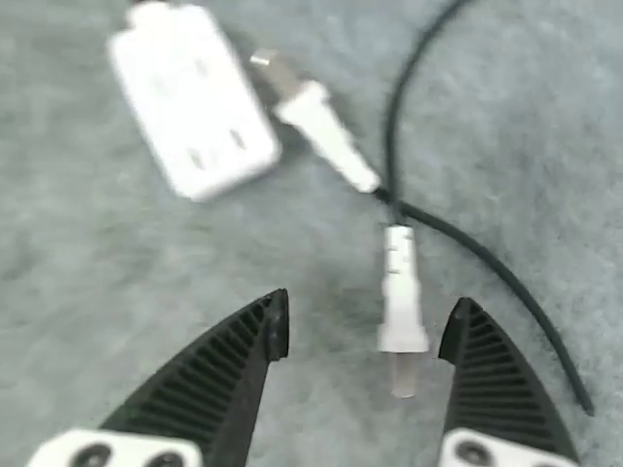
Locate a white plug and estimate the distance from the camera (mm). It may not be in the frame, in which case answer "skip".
<402, 292>, 142 mm
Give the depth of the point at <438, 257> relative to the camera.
158 mm.
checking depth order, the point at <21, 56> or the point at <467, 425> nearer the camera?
The point at <467, 425>.
